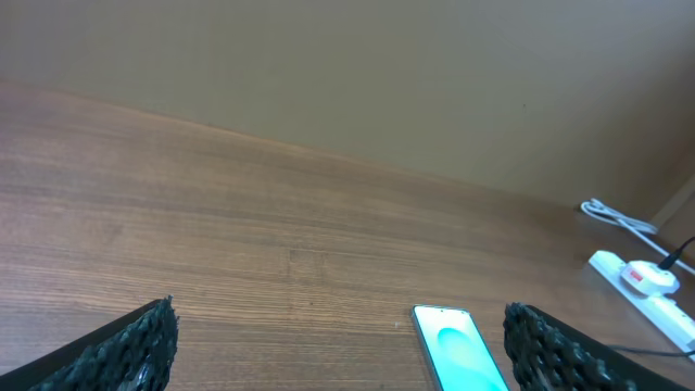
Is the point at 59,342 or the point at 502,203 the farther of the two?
the point at 502,203

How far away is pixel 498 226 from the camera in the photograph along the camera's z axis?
0.620 m

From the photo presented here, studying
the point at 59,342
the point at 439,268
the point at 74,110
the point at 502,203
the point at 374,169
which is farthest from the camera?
the point at 502,203

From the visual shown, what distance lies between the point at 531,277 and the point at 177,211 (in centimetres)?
48.0

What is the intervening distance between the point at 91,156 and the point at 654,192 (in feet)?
3.794

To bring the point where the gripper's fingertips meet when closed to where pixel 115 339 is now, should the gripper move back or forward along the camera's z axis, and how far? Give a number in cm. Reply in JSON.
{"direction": "back", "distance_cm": 2.4}

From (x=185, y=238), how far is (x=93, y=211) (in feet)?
0.303

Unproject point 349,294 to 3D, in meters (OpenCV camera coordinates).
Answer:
(0.001, 0.100, 0.360)

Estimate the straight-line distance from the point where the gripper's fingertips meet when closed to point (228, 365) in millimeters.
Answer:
206

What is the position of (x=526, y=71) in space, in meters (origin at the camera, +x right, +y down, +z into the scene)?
(0.322, -0.227, 0.631)

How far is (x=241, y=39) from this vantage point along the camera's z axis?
528 mm

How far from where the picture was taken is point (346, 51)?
563 mm

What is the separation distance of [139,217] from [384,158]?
443 mm

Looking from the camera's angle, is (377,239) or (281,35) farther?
(281,35)

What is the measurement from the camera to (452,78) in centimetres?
61.6

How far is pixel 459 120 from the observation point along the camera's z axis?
665 millimetres

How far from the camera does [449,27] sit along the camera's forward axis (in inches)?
22.33

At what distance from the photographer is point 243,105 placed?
0.583 meters

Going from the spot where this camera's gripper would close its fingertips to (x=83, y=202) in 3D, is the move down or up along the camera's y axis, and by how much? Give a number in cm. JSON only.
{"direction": "up", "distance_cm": 2.8}

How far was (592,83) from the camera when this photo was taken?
2.188ft

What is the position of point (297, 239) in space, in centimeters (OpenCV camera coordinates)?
(-5.9, 5.0, 40.9)

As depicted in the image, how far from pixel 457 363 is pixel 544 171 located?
1.950 ft

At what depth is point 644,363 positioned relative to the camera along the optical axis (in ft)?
1.377

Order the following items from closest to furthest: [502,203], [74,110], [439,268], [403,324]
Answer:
1. [403,324]
2. [439,268]
3. [74,110]
4. [502,203]

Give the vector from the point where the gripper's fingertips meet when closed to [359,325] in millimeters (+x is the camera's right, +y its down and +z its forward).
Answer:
(12, 87, 236)

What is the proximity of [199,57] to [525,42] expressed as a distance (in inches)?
21.22
